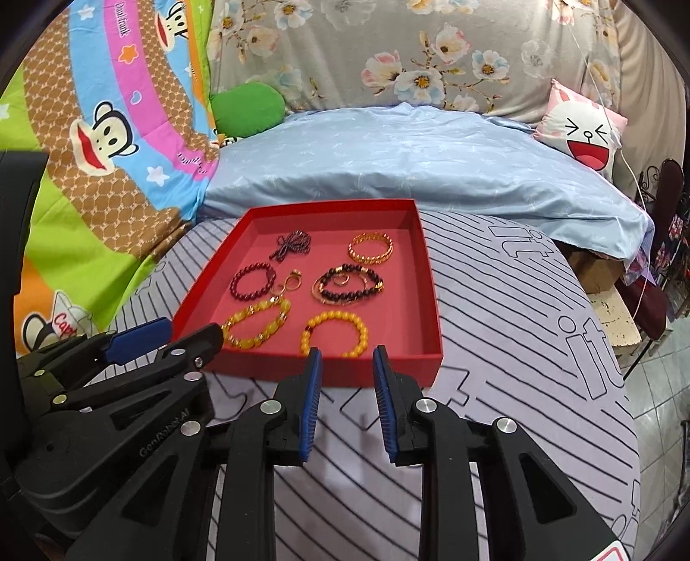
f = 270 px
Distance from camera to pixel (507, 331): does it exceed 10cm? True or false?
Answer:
true
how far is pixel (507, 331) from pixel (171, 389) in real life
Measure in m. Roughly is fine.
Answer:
around 0.27m
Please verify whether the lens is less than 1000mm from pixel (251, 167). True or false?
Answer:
true
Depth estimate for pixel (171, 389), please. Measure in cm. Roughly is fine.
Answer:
around 7cm
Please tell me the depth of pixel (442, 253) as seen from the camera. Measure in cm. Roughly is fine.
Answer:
around 32cm
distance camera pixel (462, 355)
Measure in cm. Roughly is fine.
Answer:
around 22cm
